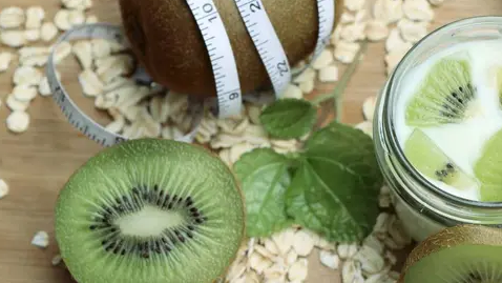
sensor-to-white yogurt distance - 42.2 cm.
depth to the jar rim - 42.9 cm.
sensor-to-kiwi slice near (150, 221) distance - 43.8 cm.
true distance the jar rim near (500, 27) to the white yogurt near (489, 115) - 2.8 cm.
distance from camera to the spot at pixel (270, 191) - 45.8 cm.
